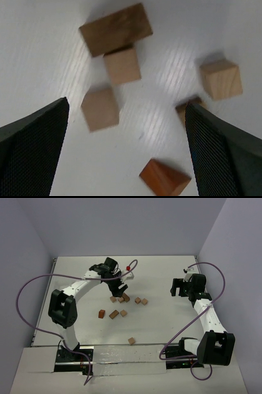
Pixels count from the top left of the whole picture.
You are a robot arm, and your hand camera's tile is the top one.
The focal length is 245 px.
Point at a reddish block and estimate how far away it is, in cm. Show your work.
Position in the image: (165, 180)
Edges: (153, 191), (172, 167)
Span in the image = sqrt((172 - 153)^2 + (191 - 167)^2) = 31 px
Actual span: about 3.5 cm
Depth = focal length * actual span / span in the image = 245 * 3.5 / 31 = 27.7 cm
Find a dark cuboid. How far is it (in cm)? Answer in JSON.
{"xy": [116, 29], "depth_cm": 21.3}
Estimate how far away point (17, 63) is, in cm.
24.6
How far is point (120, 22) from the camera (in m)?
0.211
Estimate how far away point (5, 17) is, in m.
0.233
